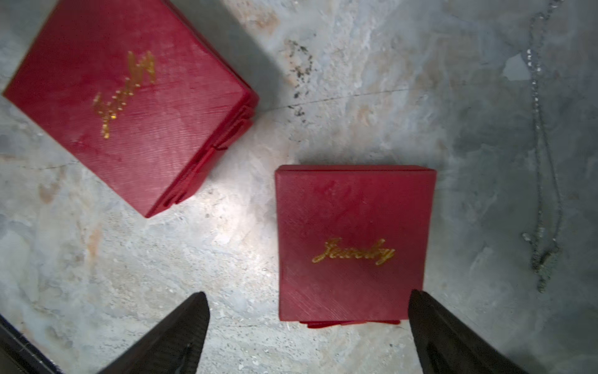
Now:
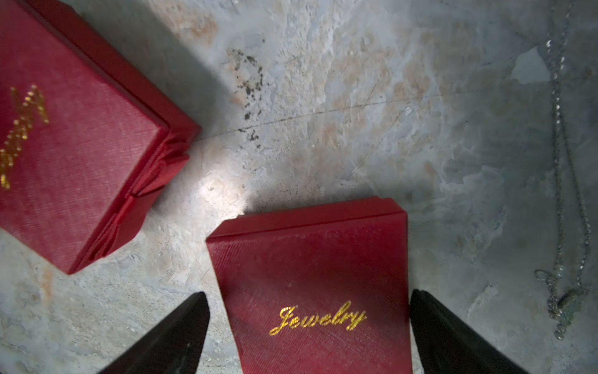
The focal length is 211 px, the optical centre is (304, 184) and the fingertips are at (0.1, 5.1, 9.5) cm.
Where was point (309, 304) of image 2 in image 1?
[350, 238]
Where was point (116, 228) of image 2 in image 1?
[193, 178]
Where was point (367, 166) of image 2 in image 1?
[391, 141]
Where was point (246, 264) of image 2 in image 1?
[306, 195]
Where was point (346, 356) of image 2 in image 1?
[371, 290]
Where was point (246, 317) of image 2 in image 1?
[297, 243]
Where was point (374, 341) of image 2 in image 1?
[396, 278]
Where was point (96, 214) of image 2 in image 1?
[180, 162]
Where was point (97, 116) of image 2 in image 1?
[195, 79]
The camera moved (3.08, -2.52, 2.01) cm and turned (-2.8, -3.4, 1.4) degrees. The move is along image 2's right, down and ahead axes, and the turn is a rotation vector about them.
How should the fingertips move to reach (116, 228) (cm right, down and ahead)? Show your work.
Same point in image 1: (193, 178)
Lens distortion: small
Without the rotation = (193, 178) rotated by (2.8, 3.4, -1.4) degrees = (208, 170)
Disparity in x = 208 - 116 = 92 px
Pixels from centre = 208 - 304 = -96 px
Depth = (focal length · move right - pixels from centre · move ahead) / disparity = (211 · 3.08 - (-96) · 2.01) / 92 = (649.88 - (-192.96)) / 92 = 842.84 / 92 = 9.2 cm
Right of the camera = (x - centre x) · depth / focal length = (116 - 304) · 9.2 / 211 = -8.2 cm
Down from the camera = (y - centre y) · depth / focal length = (228 - 184) · 9.2 / 211 = 1.9 cm
From the fingertips = (right, down, depth) - fingertips = (-8.2, 1.9, 9.2) - (0.1, 5.1, 9.5) = (-8.3, -3.2, -0.3) cm
Would closing now pinch that exact spot? no
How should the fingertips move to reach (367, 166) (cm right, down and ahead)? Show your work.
Same point in image 1: (391, 141)
Lens distortion: small
Without the rotation = (391, 141) rotated by (2.8, 3.4, -1.4) degrees = (406, 126)
Disparity in y = 126 - 166 = -40 px
Pixels from centre = 126 - 184 = -58 px
Depth = (focal length · move down - pixels from centre · move ahead) / disparity = (211 · (-2.52) - (-58) · 2.01) / (-40) = (-531.72 - (-116.58)) / (-40) = -415.14 / (-40) = 10.4 cm
Right of the camera = (x - centre x) · depth / focal length = (367 - 304) · 10.4 / 211 = 3.1 cm
Down from the camera = (y - centre y) · depth / focal length = (166 - 184) · 10.4 / 211 = -0.9 cm
From the fingertips = (right, down, depth) - fingertips = (3.1, -0.9, 10.4) - (0.1, 5.1, 9.5) = (3.0, -6.0, 0.9) cm
Would closing now pinch that exact spot? no
